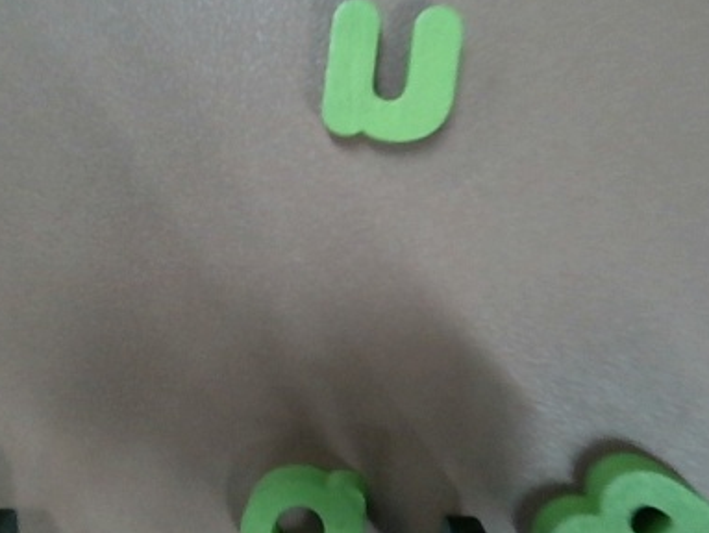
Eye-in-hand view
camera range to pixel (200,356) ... 144mm.
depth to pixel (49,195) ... 139mm.
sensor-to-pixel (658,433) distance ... 149mm.
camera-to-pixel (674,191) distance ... 143mm.
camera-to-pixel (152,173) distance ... 139mm.
